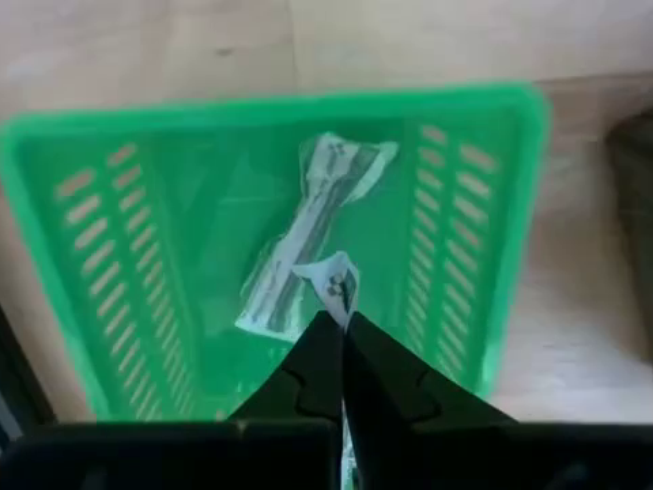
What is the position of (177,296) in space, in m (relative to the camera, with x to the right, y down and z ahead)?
(-0.056, 0.019, 0.161)

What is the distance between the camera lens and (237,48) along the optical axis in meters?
0.127

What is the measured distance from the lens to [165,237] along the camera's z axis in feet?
0.490

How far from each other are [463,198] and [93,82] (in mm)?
112

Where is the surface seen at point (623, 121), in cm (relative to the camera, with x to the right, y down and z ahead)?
(9.6, -4.0, 14.8)

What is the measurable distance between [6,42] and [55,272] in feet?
0.249

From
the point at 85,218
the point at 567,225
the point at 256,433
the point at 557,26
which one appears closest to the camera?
the point at 256,433

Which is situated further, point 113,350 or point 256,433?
point 113,350

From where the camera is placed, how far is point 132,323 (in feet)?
0.430

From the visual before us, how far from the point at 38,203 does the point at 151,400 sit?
3.27 inches

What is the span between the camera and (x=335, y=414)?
61mm

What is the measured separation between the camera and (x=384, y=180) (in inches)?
5.79

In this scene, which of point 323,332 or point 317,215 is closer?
point 323,332

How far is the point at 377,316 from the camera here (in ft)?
0.569

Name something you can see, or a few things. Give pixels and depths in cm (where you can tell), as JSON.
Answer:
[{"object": "green tray", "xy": [60, 203], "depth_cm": 9.7}, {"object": "small white packet", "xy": [329, 282]}, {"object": "pale grey-green wrapped strip", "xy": [313, 225], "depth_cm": 14.2}]

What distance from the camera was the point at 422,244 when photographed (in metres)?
0.147

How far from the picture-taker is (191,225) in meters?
0.151

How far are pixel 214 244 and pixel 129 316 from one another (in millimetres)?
39
